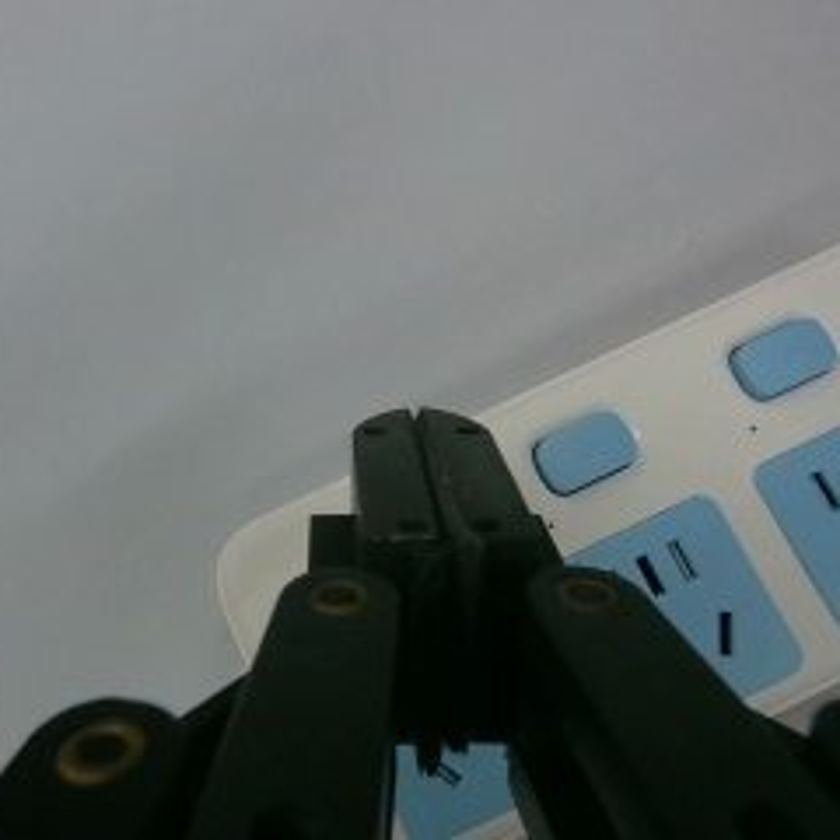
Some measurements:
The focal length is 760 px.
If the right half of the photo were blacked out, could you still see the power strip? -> no
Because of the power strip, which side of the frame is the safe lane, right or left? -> left
